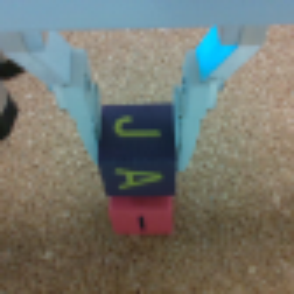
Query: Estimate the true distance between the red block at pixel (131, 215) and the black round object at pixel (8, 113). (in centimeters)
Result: 12.6 centimeters
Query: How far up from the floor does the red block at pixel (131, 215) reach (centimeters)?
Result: 3.5 centimeters
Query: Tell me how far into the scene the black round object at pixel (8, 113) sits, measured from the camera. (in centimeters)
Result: 26.2 centimeters
